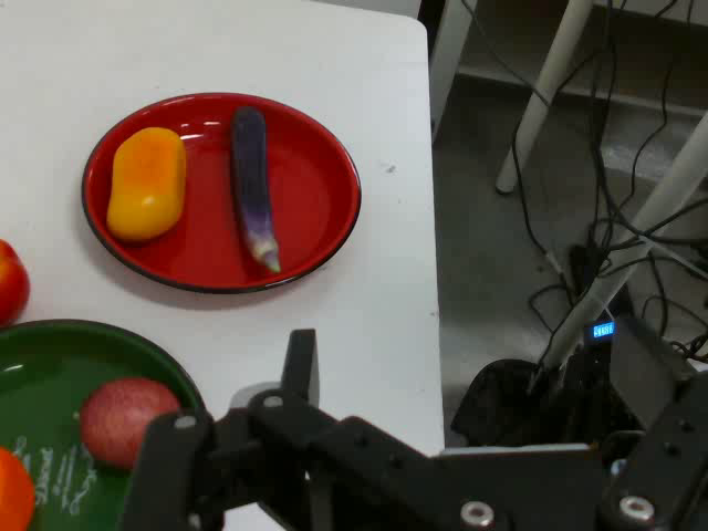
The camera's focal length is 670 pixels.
depth at the yellow-orange fruit at (146,184) = 56.8 centimeters
distance camera to the spot at pixel (206,89) = 73.2 centimeters
the green plate at (66,364) distance from viewpoint = 49.8 centimeters
measured depth of the spot at pixel (19,79) = 70.0 centimeters
less depth (the eggplant at (252,184) vs the potato at (123,418)) = The potato
